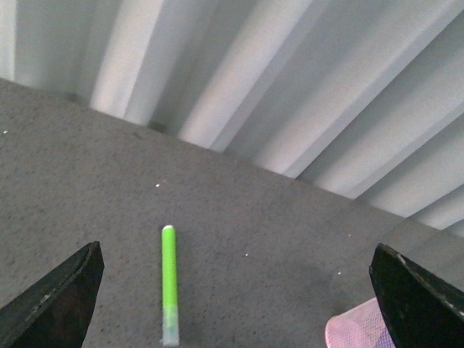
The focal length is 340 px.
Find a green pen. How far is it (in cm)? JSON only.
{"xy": [171, 332], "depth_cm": 31.9}
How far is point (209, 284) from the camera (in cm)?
38.7
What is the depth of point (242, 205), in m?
0.512
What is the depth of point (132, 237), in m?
0.381
